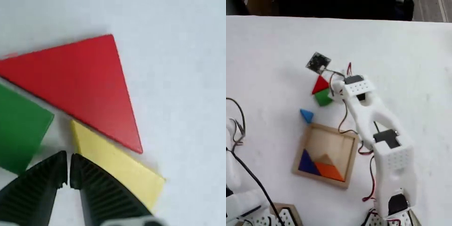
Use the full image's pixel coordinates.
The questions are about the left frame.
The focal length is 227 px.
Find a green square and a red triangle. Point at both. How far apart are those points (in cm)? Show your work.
Green square: pixel (4, 123), depth ≈ 10.8 cm
Red triangle: pixel (74, 83), depth ≈ 11.7 cm
Difference in the image plane ≈ 3.9 cm
Depth difference = 11.7 − 10.8 = 0.9 cm
Distance = √(difference in the image plane² + depth difference²) = √(3.9² + 0.9²) = 4.0 cm
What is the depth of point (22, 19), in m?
0.115
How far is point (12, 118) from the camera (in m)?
0.108
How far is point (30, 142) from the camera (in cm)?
11.1
